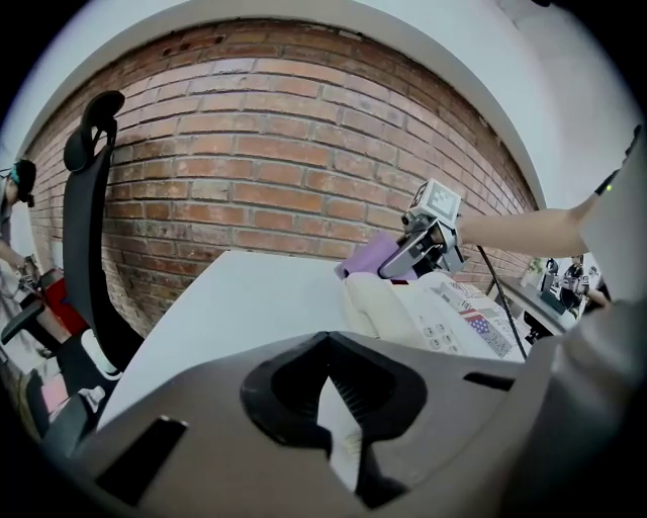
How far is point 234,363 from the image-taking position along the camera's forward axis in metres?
0.057

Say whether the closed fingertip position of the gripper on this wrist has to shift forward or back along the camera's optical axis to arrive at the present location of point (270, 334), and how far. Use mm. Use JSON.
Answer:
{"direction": "forward", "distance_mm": 80}

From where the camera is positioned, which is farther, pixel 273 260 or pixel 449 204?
pixel 273 260

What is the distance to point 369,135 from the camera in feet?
1.089

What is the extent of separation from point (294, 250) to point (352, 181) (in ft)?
0.808

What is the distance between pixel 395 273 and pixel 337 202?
24.7 cm

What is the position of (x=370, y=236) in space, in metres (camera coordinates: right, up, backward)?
(0.139, 0.065, -0.451)

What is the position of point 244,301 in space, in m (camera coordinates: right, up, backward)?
(-0.136, -0.074, -0.234)

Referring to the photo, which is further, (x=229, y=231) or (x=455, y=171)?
(x=455, y=171)

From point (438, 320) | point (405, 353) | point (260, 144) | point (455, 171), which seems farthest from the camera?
point (455, 171)

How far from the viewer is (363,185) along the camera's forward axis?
0.387m

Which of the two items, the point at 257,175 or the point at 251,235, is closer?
the point at 257,175

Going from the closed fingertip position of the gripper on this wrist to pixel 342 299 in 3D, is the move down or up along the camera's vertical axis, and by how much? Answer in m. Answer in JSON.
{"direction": "down", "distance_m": 0.031}

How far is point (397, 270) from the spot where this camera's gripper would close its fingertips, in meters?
0.175

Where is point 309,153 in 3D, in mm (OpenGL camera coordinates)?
(-37, 257, -332)

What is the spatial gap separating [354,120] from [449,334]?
0.496 meters

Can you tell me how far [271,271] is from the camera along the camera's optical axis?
1.109ft

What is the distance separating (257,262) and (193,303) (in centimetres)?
18.2

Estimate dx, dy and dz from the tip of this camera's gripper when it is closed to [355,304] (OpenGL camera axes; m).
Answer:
(0.029, -0.003, -0.070)

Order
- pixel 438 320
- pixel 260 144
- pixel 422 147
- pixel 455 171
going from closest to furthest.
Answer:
pixel 438 320, pixel 260 144, pixel 422 147, pixel 455 171

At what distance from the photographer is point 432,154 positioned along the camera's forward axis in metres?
0.374

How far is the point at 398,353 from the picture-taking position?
67 millimetres

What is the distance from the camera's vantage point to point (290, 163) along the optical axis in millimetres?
335

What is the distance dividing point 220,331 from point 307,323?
4.95 inches

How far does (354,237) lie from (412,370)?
16.14 inches

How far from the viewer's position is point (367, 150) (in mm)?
349

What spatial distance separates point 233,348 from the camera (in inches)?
6.09
